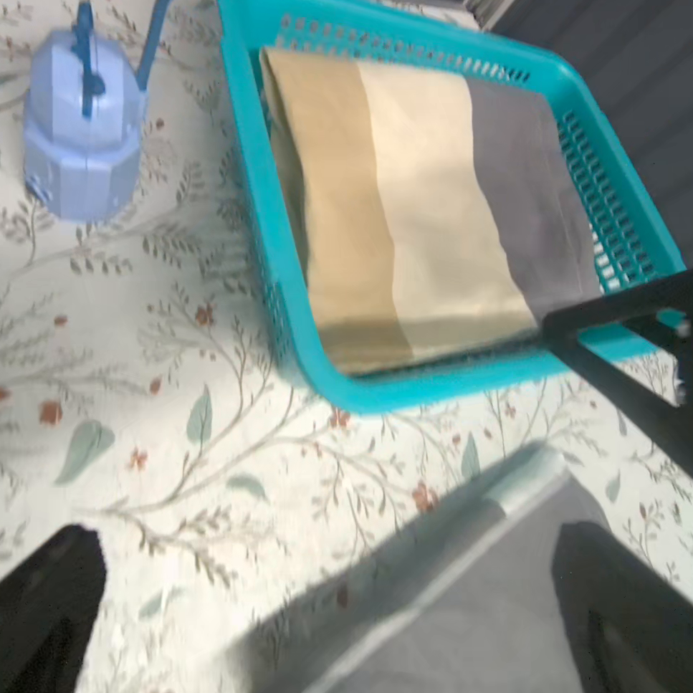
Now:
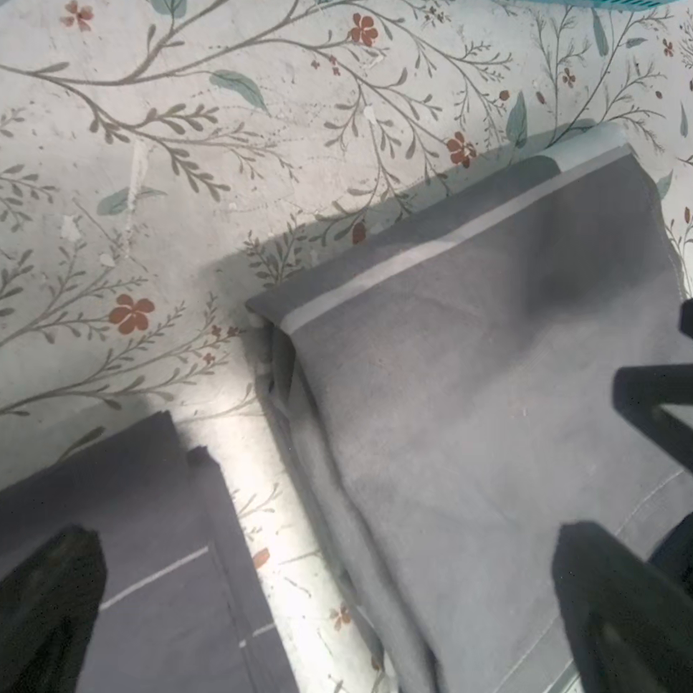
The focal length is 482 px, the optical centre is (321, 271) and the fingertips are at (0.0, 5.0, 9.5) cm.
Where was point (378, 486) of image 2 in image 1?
out of view
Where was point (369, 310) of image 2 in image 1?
out of view
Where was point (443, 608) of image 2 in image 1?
out of view
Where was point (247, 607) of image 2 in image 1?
out of view
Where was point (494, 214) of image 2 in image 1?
[451, 572]
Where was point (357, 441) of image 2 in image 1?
out of view
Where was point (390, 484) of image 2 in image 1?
out of view
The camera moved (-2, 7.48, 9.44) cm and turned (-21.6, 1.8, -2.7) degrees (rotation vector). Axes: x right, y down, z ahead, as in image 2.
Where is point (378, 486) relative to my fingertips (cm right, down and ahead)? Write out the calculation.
Match in image 1: out of view, so can't triangulate
Estimated depth ≈ 16.8 cm
Right of the camera ≈ 2.0 cm
Down from the camera ≈ 7.0 cm
From the fingertips = (right, down, depth) - fingertips = (2.0, 7.0, 16.8) - (0.0, 5.0, 9.5) = (2.0, 2.0, 7.3) cm
Would closing now pinch that exact spot? no
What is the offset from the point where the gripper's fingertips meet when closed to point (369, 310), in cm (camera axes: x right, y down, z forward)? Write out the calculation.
Match in image 1: out of view, so can't triangulate
Estimated depth ≈ 17.2 cm
Right of the camera = (x - centre x) * depth / focal length = (369 - 321) * 17.2 / 482 = 1.7 cm
Down from the camera = (y - centre y) * depth / focal length = (310 - 271) * 17.2 / 482 = 1.4 cm
From the fingertips = (right, down, depth) - fingertips = (1.7, 1.4, 17.2) - (0.0, 5.0, 9.5) = (1.7, -3.6, 7.7) cm
Would closing now pinch that exact spot? no
